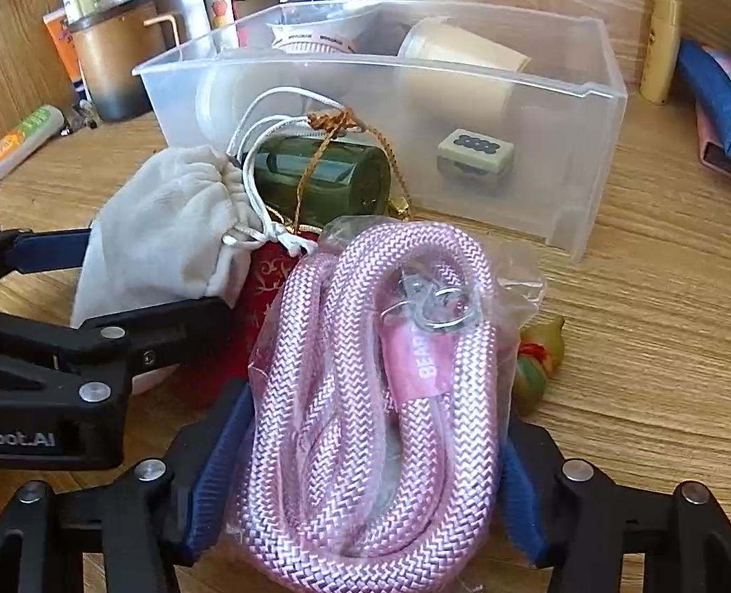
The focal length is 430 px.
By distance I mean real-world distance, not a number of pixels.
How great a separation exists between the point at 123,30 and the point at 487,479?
16.05 inches

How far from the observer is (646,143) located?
0.786 ft

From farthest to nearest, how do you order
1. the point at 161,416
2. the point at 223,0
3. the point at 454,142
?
1. the point at 223,0
2. the point at 454,142
3. the point at 161,416

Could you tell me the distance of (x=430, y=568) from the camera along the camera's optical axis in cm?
7.5

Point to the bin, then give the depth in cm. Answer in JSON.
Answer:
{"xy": [596, 183], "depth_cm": 14.3}

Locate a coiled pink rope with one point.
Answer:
(368, 410)

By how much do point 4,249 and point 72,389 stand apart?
0.349ft

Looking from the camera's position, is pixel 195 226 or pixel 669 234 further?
pixel 669 234

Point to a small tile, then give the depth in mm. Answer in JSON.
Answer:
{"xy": [475, 154], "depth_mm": 161}

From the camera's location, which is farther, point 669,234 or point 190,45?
point 190,45

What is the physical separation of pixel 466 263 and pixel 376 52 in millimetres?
257

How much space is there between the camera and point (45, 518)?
0.175ft

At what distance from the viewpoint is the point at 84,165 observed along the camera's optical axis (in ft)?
0.94

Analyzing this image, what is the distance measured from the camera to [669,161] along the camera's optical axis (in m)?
0.23

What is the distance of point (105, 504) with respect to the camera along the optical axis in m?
0.06

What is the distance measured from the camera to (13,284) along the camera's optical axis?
0.19 m

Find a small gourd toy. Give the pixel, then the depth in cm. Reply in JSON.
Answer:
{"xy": [540, 369], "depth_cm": 11.9}

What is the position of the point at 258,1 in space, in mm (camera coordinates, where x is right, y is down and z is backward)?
(-100, -276, -321)

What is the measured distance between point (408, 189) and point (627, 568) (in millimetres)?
176

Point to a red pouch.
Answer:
(271, 279)

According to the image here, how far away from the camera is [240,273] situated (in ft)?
0.44

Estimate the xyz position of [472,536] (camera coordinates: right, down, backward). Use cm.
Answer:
(2.3, 5.1, -7.8)
